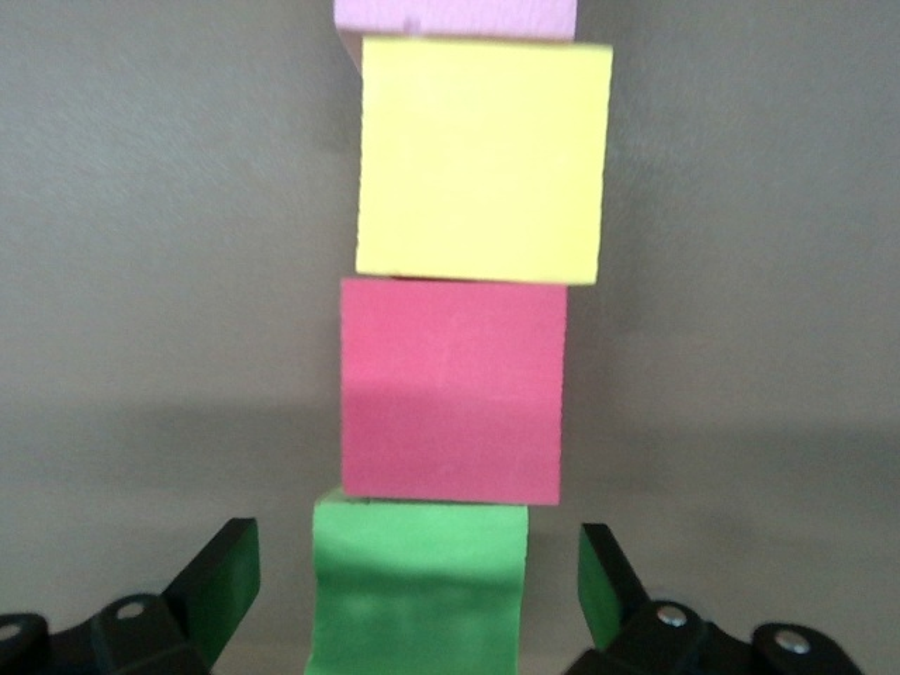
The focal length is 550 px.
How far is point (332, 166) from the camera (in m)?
0.19
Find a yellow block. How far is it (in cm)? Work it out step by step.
Location: (485, 132)
Opposite edges: (361, 156), (602, 165)
Size in the image = sqrt((602 - 361)^2 + (165 - 156)^2) = 241 px
True size: about 5.6 cm
Distance = focal length * true size / size in the image = 550 * 5.6 / 241 = 12.8 cm
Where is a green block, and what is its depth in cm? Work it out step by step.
Location: (419, 580)
Opposite edges: (319, 583), (522, 594)
Size in the image = sqrt((522 - 319)^2 + (594 - 583)^2) = 203 px
True size: about 5.4 cm
Distance = focal length * true size / size in the image = 550 * 5.4 / 203 = 14.6 cm
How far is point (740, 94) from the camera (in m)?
0.18
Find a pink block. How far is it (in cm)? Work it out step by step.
Location: (452, 366)
Opposite edges: (342, 388), (560, 395)
Size in the image = sqrt((560 - 342)^2 + (395 - 388)^2) = 218 px
True size: about 5.5 cm
Distance = focal length * true size / size in the image = 550 * 5.5 / 218 = 13.9 cm
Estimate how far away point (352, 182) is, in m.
0.19
